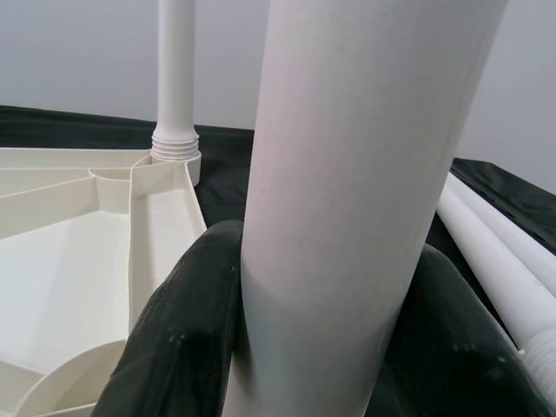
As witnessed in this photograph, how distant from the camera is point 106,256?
0.976 feet

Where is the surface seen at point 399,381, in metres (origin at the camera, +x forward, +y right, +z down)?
(0.069, 0.024, 0.035)

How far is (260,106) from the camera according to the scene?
62 millimetres

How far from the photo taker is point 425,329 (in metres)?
0.062

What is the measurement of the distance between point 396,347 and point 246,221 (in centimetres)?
4.0

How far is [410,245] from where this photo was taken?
0.061 m

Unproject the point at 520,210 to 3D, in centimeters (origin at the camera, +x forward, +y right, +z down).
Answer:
(50.2, 35.1, 1.0)

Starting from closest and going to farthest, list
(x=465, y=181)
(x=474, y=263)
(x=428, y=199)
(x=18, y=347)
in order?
(x=428, y=199) → (x=18, y=347) → (x=474, y=263) → (x=465, y=181)

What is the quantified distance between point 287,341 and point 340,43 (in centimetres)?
5.1

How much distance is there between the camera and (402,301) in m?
0.067

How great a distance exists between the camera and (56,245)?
0.303 metres

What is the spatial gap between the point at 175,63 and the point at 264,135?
338 mm

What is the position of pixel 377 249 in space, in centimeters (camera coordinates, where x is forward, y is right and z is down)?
(5.8, 1.6, 0.8)

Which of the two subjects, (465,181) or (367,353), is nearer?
(367,353)

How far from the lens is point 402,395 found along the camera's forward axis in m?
0.067

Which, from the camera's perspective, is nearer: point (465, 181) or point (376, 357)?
point (376, 357)

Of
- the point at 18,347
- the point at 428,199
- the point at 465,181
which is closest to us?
the point at 428,199

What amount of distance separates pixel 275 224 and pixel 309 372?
29 mm

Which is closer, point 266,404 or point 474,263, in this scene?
point 266,404

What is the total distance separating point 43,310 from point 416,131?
0.270 metres

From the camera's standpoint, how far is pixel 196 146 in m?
0.397

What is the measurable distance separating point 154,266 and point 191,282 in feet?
0.788

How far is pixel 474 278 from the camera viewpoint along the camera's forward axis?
0.341 m
